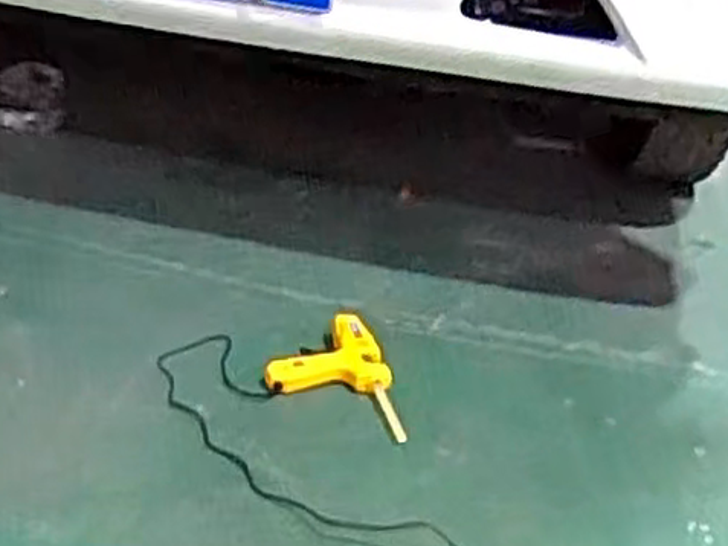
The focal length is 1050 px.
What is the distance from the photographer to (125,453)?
3.859 feet

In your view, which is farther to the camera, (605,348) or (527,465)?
(605,348)

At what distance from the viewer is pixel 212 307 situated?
1.527 meters

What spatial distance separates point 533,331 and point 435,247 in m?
0.383

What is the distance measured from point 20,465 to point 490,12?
2.766 feet

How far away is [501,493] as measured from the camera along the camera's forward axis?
3.939 ft

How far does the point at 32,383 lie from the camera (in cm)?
129.7

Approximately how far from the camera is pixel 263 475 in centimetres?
116.4

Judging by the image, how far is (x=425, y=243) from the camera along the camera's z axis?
1.937 meters

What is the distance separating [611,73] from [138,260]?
0.760m

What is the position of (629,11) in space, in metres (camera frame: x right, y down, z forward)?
(0.348, -0.344, 1.391)

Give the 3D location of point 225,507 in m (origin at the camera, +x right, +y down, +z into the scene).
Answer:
(-0.145, 0.243, 1.100)

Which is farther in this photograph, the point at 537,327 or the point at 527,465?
the point at 537,327

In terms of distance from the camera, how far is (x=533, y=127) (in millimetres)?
2323

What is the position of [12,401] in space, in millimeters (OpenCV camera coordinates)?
(-425, 156, 1259)

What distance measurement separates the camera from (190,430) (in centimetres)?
122.9

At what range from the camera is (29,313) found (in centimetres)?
143.4

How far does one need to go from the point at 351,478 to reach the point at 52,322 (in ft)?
1.654

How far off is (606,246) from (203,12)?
0.918m

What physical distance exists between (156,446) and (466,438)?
369 millimetres

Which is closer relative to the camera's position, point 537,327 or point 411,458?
point 411,458
